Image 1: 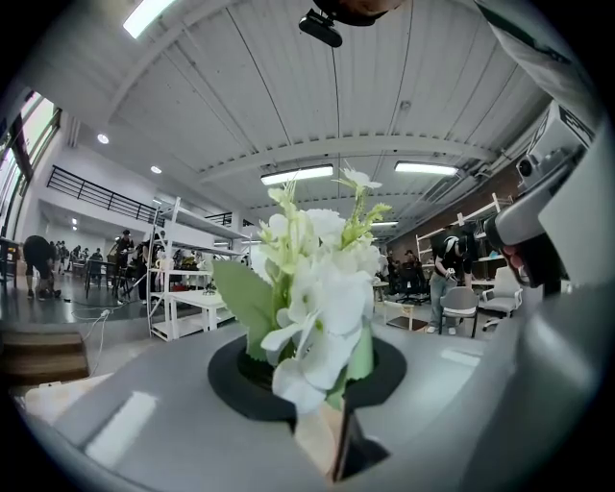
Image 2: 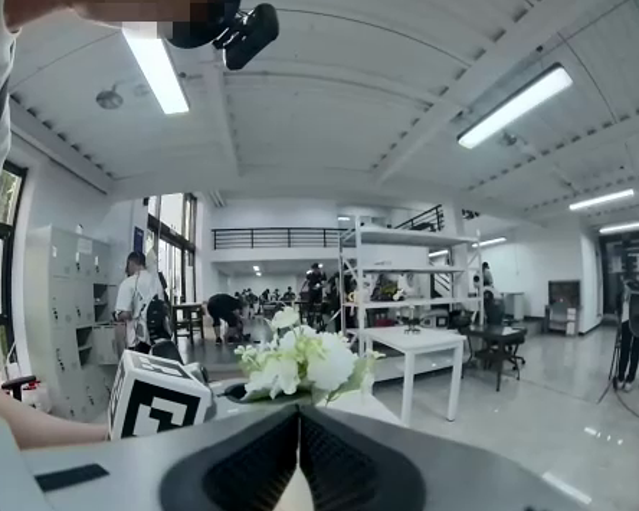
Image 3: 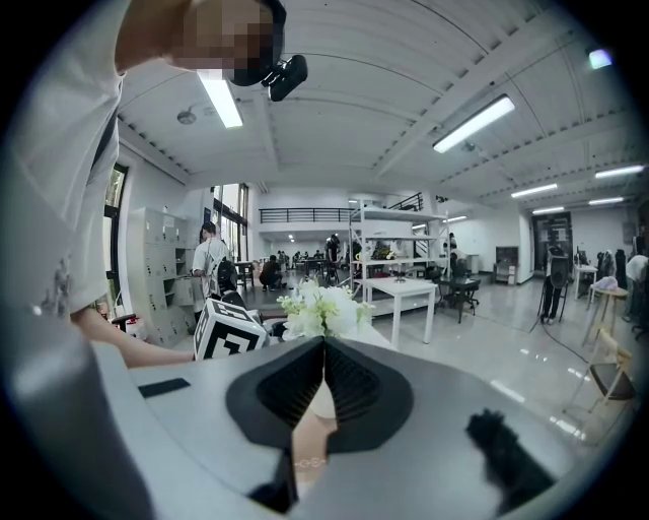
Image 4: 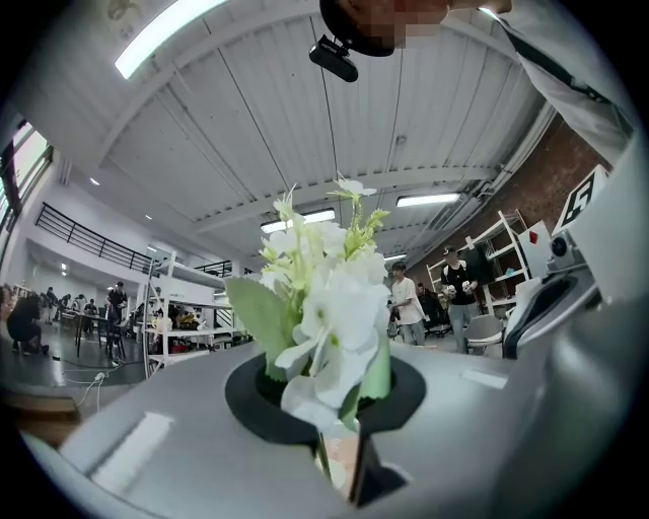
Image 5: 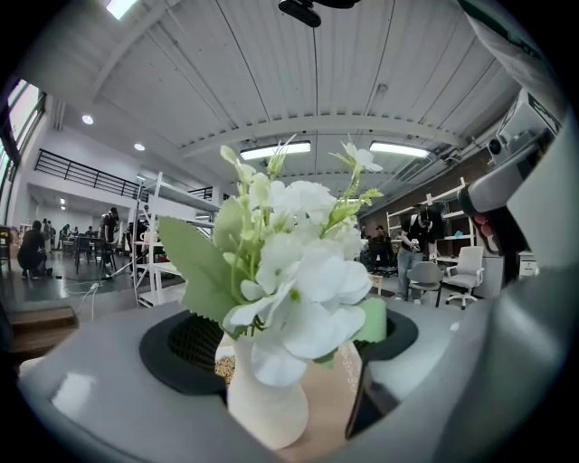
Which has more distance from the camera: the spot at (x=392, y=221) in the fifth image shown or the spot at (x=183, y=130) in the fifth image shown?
spot at (x=392, y=221) in the fifth image shown
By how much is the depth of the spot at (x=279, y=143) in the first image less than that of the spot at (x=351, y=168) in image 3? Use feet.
2.7
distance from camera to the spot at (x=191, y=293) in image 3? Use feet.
6.5
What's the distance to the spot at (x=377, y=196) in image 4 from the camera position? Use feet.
8.4
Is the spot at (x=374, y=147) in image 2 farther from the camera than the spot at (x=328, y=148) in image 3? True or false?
true
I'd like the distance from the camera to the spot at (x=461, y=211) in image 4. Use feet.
9.5
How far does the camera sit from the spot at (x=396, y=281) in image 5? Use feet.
10.1
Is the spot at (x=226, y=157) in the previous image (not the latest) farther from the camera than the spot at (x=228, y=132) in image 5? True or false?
false
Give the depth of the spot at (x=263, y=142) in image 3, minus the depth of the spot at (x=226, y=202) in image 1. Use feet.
-4.3
